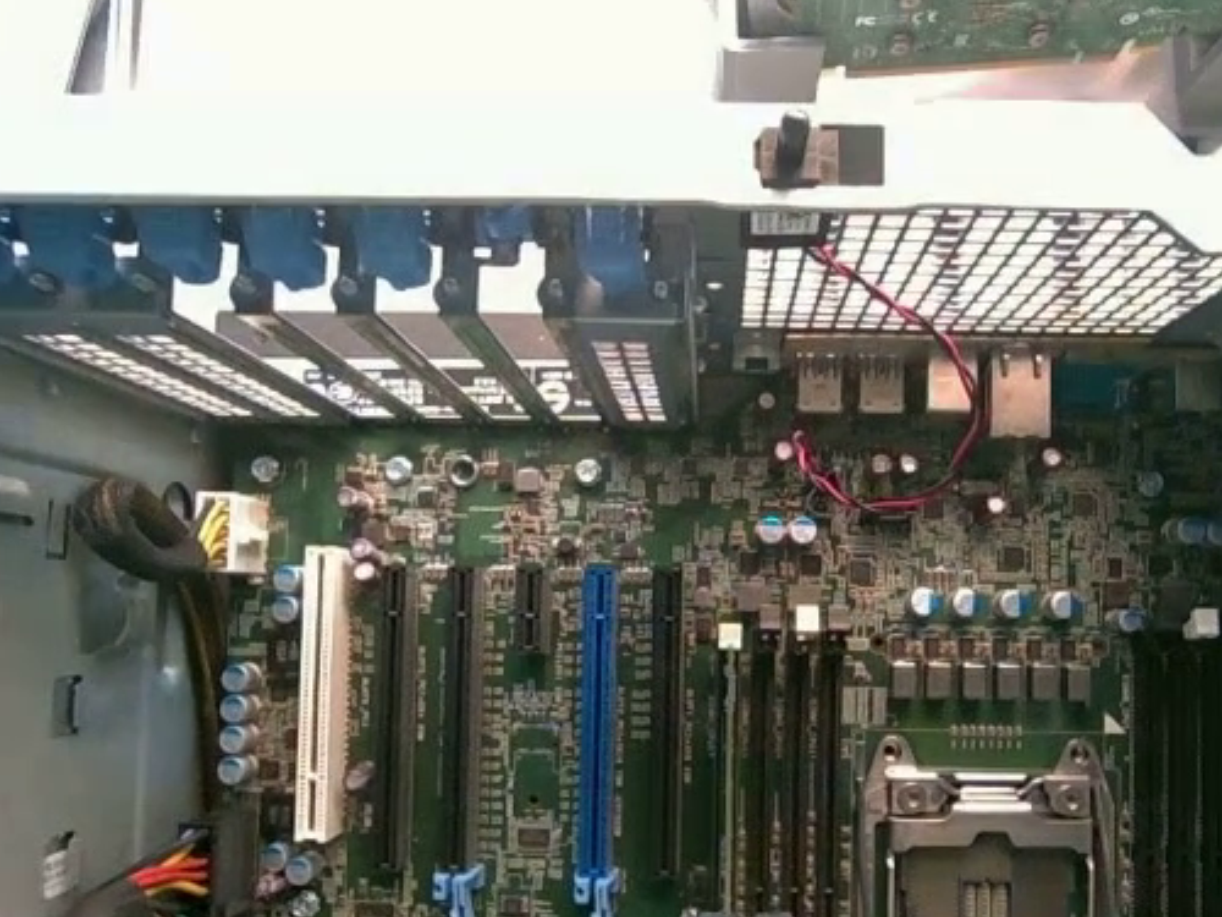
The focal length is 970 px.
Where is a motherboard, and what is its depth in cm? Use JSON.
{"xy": [578, 693], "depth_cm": 29.3}
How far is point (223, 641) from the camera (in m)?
0.29
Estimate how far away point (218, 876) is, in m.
0.27
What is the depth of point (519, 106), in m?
0.15
